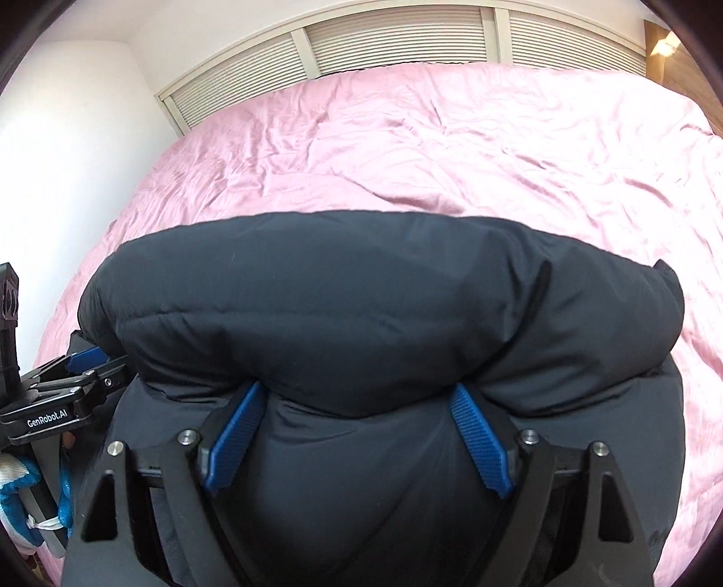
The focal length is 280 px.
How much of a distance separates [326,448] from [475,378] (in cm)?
6.2

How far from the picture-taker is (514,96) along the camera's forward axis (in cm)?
38.7

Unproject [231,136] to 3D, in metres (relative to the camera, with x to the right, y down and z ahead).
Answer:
(-0.344, -0.457, 0.596)

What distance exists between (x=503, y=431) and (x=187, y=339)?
4.57 inches

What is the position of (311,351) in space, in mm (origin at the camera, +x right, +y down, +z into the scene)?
(-15, 15, 89)

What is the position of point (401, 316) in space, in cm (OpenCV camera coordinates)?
(1.3, 0.4, 8.5)

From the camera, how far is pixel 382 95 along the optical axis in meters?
0.486

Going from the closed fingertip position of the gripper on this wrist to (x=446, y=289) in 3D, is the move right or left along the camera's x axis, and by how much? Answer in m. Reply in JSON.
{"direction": "right", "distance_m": 0.026}

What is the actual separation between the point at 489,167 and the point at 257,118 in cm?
64.1

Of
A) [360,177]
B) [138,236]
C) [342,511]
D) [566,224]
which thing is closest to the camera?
[342,511]

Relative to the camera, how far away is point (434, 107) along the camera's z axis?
41.3 centimetres

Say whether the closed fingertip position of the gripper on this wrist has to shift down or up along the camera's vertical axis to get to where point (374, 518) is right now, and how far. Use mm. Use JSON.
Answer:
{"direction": "down", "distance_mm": 37}

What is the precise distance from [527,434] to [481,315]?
0.136ft

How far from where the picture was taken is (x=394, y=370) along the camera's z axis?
0.089m

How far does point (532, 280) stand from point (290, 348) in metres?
0.087

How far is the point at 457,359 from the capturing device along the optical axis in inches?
3.48

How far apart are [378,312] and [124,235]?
0.710m

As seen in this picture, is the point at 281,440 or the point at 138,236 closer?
the point at 281,440

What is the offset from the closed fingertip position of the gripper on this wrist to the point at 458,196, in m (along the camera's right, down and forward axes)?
(0.112, -0.158, 0.150)

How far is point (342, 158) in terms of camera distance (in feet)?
1.230

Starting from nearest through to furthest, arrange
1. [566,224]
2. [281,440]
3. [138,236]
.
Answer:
[281,440], [566,224], [138,236]

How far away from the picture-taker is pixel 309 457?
0.090 meters

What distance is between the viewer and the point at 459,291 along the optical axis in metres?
0.082

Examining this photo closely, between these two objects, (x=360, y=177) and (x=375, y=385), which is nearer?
(x=375, y=385)

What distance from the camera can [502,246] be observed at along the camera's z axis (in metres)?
0.088

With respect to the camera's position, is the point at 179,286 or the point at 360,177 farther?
the point at 360,177

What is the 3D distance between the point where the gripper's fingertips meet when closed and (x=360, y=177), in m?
0.292
